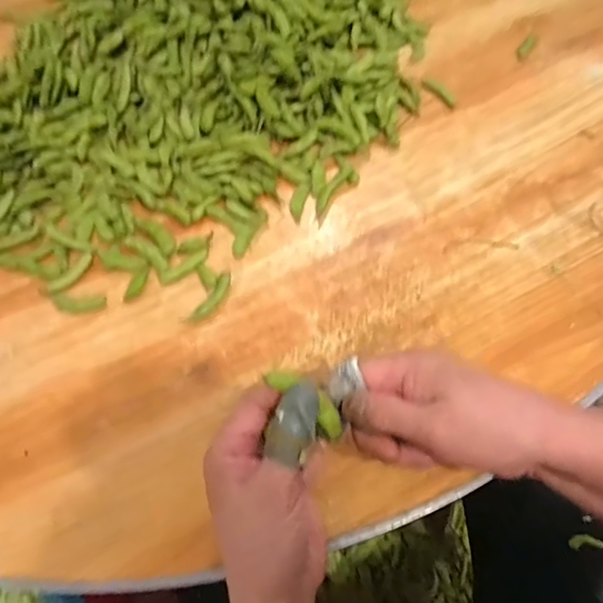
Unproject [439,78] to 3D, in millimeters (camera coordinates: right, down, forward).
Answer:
(154, -248, 524)

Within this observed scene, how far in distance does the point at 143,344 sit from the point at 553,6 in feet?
1.981

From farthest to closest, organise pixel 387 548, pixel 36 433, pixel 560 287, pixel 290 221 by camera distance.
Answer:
pixel 387 548, pixel 290 221, pixel 560 287, pixel 36 433

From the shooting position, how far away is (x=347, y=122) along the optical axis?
0.475 meters

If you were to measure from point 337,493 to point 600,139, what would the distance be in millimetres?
417

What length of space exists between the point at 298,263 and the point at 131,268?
148 mm

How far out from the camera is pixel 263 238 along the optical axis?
0.427m

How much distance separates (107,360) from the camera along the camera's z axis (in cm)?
37.8

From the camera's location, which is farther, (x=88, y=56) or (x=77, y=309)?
(x=88, y=56)

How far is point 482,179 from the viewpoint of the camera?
0.452 meters

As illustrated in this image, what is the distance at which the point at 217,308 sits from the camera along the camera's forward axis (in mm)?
394

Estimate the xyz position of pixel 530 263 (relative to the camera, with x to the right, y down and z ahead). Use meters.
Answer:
(0.195, -0.033, 0.400)

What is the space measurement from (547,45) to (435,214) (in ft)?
0.908

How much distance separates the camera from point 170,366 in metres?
0.371

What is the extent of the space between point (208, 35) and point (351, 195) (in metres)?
0.235

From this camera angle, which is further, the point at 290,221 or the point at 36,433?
the point at 290,221

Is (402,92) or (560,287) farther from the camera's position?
(402,92)

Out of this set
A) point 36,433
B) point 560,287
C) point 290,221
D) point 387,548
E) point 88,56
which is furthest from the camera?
point 387,548

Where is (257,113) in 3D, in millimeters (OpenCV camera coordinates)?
(-44, -191, 478)

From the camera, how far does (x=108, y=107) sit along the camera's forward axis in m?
0.483

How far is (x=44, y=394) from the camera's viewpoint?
0.362 metres

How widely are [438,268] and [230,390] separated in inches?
7.96

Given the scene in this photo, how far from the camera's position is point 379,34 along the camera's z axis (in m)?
0.545
